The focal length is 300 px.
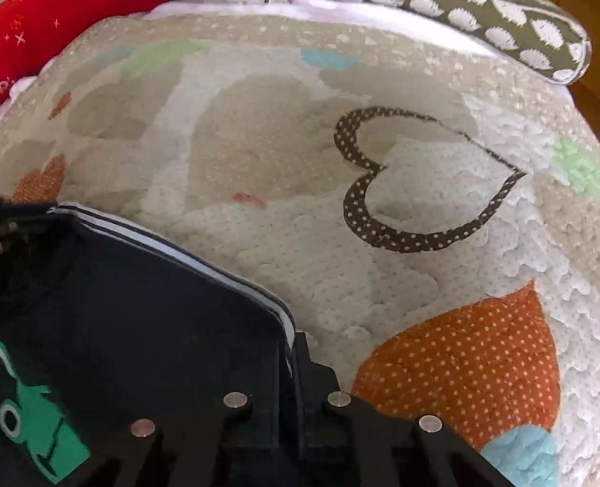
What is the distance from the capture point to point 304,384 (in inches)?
3.18

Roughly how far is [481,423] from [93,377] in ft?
0.621

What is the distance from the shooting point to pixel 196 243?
0.485 feet

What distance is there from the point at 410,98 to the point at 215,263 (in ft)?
0.566

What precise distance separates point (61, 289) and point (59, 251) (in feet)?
0.097

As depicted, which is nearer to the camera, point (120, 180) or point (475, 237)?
point (475, 237)

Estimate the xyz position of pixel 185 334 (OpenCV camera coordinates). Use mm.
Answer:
(-52, 41, 122)

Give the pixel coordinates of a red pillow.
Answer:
(4, 57)

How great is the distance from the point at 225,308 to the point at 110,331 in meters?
0.065

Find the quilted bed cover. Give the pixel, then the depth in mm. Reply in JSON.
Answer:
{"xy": [404, 230], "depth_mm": 141}

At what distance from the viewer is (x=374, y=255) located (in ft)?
0.452

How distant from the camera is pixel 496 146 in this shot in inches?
6.42

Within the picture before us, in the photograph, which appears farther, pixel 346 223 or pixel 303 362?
pixel 346 223

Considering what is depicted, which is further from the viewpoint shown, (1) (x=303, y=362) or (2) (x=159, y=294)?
(2) (x=159, y=294)

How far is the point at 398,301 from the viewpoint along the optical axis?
0.126 m

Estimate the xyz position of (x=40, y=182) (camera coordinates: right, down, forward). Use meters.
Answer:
(-0.227, -0.060, 0.183)

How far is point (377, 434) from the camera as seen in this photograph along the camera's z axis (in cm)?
6.0

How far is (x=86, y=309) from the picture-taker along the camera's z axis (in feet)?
0.425

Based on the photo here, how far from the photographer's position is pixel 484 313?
118 millimetres
